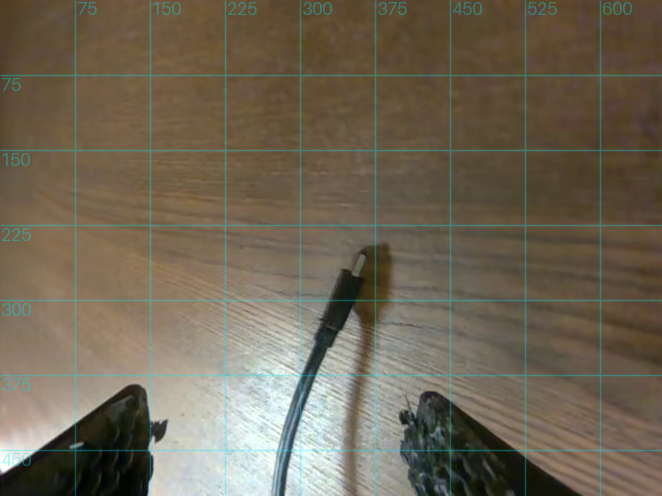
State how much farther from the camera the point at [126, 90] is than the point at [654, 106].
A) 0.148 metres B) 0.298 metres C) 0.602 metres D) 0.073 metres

A

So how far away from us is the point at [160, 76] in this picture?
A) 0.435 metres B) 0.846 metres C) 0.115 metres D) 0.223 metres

D

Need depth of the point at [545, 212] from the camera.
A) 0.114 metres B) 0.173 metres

A

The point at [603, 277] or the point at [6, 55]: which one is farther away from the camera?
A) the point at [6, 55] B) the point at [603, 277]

A

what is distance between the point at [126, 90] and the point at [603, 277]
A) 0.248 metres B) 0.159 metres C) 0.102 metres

A

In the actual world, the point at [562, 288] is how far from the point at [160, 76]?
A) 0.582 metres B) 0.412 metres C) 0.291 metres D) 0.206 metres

D

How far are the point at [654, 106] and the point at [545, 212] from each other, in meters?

0.030 metres

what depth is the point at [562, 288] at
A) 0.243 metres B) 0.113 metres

B

